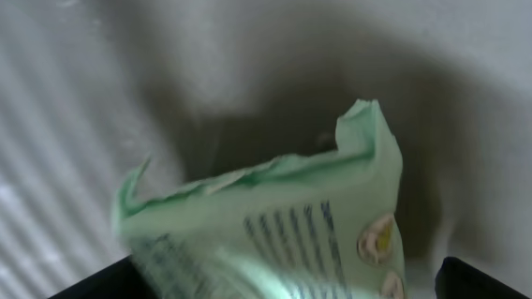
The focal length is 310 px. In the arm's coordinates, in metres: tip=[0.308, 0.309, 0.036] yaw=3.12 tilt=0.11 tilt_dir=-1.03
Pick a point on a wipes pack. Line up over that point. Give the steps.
Wipes pack: pixel (265, 247)
Where the gripper would land: (294, 270)
Error right in the image ≈ -0.005 m
Error up in the image ≈ 0.021 m
Image right, in the arm's axes = (cos(yaw), sin(yaw)) = (cos(3.12), sin(3.12)) = (-1.000, 0.022)
Image up, in the arm's axes = (-sin(yaw), cos(yaw)) = (-0.022, -1.000)
Move = error right × image right + error up × image up = -0.005 × (-1.000, 0.022) + 0.021 × (-0.022, -1.000) = (0.005, -0.021) m
Target = tip + move = (0.308, 0.309) + (0.005, -0.021) = (0.313, 0.288) m
Length of the move = √(0.005² + (-0.021)²) = 0.022 m
Lined up already (within 0.02 m)? 0.022 ≥ 0.02, so no
